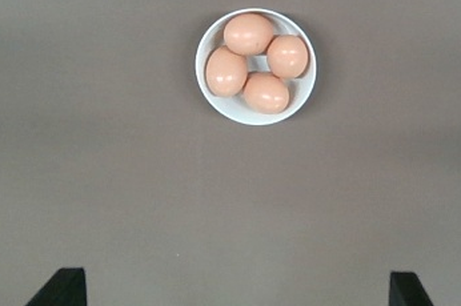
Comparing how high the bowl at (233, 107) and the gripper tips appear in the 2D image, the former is higher.
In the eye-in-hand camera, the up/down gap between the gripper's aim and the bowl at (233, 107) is 0.4 cm up.
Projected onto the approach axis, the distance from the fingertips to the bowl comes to 37.5 cm.
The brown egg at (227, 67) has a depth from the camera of 51.3 cm.
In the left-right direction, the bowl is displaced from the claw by 3.0 cm left.
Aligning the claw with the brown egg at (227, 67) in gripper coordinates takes 3.5 cm left and 4.7 cm up.
